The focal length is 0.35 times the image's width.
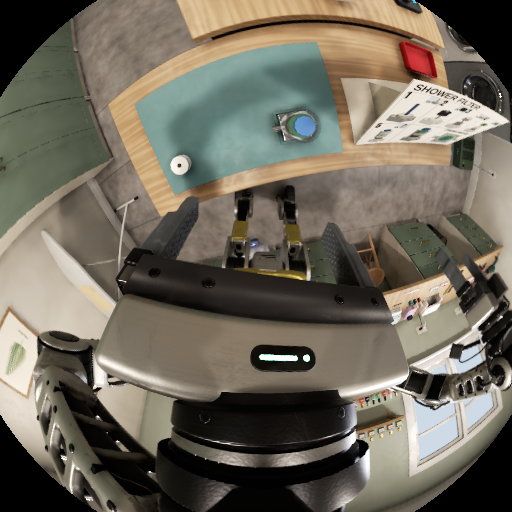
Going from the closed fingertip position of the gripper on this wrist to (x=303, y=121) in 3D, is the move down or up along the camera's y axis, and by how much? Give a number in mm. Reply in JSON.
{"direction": "up", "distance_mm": 209}

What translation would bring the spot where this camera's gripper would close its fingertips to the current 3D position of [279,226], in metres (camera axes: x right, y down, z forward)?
(0.199, -0.227, 1.419)

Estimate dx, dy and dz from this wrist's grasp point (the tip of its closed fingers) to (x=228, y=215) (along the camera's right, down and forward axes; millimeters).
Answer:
(-241, -314, 1362)

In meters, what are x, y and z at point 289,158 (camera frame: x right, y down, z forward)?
(0.087, -0.252, 0.418)

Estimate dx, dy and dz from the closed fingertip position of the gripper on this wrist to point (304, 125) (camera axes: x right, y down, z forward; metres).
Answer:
(0.081, -0.203, 0.111)

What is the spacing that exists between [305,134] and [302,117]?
3.4 cm

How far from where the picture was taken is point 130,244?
1.663 m

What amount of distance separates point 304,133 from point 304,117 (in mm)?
32

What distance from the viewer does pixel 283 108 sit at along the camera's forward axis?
33.0 cm

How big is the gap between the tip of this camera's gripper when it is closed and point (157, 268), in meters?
0.106

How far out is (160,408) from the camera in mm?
1155

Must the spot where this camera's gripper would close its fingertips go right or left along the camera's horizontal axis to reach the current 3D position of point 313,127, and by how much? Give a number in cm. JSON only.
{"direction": "right", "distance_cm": 9.8}

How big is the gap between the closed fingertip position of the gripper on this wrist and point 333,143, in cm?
39.7

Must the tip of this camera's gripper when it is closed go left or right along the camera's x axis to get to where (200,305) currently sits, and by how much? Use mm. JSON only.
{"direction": "left", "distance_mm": 24}

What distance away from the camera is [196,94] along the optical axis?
0.302 m

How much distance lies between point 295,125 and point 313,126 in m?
0.034

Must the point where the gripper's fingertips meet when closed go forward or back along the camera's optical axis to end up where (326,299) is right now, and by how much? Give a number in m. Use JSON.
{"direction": "back", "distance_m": 0.085}

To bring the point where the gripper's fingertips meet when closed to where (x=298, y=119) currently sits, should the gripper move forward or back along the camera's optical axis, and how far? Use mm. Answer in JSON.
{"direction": "forward", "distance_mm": 104}

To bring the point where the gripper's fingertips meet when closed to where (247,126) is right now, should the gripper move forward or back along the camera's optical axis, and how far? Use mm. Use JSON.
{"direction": "forward", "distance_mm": 216}

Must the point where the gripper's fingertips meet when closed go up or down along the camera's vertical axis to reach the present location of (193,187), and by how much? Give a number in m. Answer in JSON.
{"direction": "up", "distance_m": 0.166}
